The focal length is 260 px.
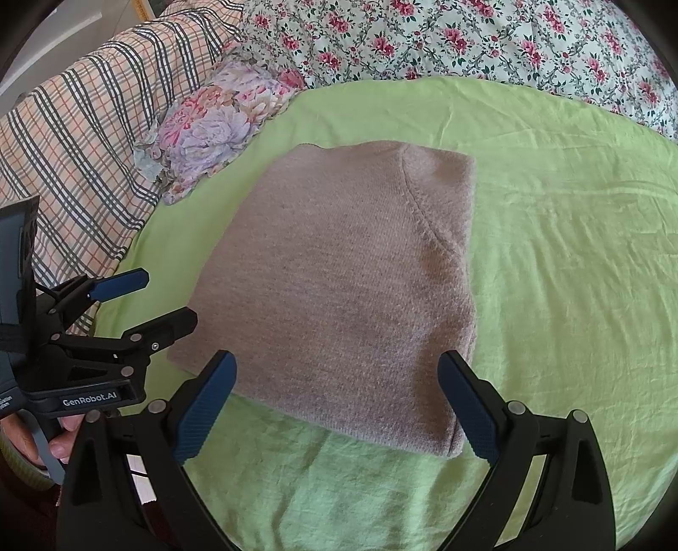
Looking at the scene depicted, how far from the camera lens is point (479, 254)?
19.5 cm

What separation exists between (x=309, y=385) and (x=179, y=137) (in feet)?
1.850

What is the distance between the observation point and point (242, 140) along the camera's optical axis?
1.611ft

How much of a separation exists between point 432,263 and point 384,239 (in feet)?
0.124

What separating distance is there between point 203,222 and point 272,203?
7.51 inches

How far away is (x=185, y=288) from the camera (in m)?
0.279

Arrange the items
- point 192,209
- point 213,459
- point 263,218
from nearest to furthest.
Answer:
1. point 213,459
2. point 263,218
3. point 192,209

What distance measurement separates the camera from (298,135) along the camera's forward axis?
40.6 cm

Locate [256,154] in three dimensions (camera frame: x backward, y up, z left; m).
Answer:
(-0.437, 0.246, 0.152)

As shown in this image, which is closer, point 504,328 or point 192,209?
point 504,328

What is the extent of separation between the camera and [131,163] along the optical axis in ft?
1.308

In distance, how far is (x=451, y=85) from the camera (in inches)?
12.71

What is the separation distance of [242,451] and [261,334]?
0.295 ft

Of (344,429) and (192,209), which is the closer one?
(344,429)

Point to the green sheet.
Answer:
(572, 254)

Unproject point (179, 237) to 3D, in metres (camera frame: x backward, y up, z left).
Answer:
(-0.355, 0.073, 0.247)

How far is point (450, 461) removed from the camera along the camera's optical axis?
118mm

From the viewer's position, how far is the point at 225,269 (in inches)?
7.83
